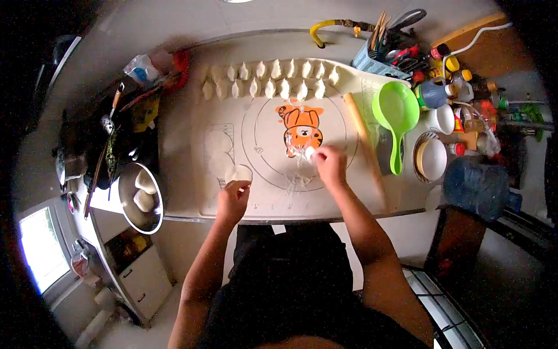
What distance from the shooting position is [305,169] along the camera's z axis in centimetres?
51.4

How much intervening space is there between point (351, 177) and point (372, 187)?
7.7 centimetres

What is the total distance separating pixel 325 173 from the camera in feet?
1.38

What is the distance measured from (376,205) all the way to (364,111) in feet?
0.97

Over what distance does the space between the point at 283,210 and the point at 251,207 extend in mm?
100

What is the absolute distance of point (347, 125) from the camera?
488 millimetres

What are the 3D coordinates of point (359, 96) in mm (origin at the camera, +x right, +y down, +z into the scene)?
(219, -248, 472)

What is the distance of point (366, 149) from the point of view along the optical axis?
495mm

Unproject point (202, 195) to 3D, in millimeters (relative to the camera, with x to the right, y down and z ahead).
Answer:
(-274, 56, 529)

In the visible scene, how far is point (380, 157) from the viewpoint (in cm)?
50.3

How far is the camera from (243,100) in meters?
0.47

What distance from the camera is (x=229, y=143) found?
502mm

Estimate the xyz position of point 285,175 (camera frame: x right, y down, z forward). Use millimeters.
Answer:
(-6, -7, 517)

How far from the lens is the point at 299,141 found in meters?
0.50

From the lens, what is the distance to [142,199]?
465 mm

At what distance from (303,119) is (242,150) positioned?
0.20 m

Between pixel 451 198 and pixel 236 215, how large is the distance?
0.80m
